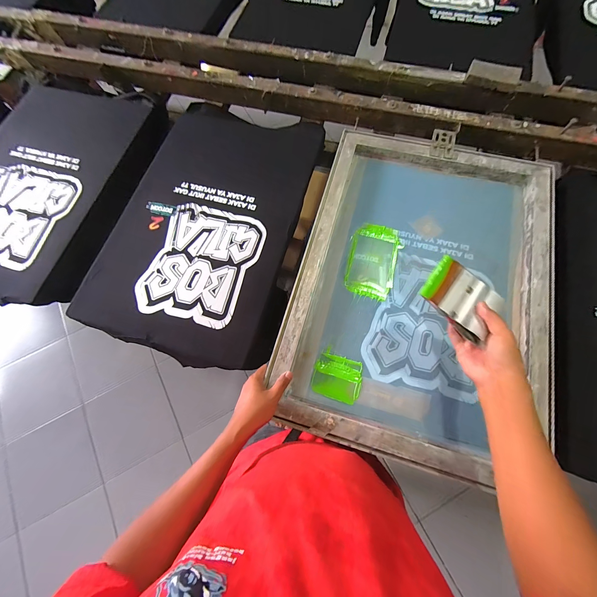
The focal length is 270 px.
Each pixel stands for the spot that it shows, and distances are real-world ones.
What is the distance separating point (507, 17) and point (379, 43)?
44.8 cm

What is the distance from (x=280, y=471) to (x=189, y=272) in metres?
0.425

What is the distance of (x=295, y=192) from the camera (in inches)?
24.24

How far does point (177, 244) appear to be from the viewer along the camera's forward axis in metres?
0.606

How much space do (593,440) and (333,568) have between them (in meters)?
0.526

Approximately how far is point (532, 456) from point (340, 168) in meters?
0.594

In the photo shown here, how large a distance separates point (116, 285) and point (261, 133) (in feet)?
1.746

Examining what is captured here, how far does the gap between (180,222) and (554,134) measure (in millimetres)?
872

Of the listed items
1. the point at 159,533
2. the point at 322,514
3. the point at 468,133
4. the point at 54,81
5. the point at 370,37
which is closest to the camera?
the point at 322,514

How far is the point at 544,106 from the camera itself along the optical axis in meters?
0.666

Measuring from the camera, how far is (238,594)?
0.198 m

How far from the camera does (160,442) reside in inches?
63.48

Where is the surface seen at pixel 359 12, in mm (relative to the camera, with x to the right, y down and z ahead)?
(197, -921, 870)

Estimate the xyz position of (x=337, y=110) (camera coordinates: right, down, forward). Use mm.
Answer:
(99, -481, 690)

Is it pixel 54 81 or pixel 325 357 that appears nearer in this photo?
pixel 325 357

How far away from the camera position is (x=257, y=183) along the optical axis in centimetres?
65.3

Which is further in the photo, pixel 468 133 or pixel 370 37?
pixel 370 37

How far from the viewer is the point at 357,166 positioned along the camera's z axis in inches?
25.27

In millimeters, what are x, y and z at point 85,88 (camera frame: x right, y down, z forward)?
(-711, -700, 901)

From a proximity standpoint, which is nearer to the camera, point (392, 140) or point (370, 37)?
point (392, 140)

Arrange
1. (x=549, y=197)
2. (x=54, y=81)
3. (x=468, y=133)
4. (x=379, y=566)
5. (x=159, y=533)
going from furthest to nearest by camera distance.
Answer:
(x=54, y=81), (x=468, y=133), (x=549, y=197), (x=159, y=533), (x=379, y=566)

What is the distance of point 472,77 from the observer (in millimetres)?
654

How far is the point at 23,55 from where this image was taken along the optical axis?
0.787 m
